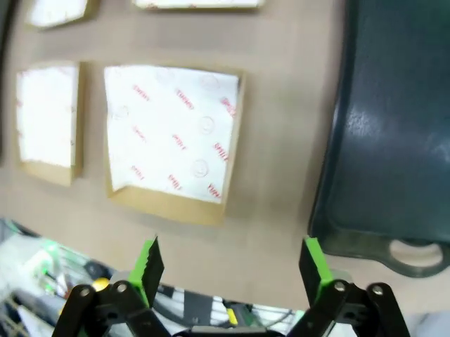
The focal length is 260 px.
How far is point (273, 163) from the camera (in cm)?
24.4
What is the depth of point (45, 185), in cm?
31.3
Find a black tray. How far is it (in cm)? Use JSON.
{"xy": [383, 192], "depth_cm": 22.2}
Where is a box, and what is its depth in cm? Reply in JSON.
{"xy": [174, 117], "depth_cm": 25.0}
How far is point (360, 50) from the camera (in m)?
0.19
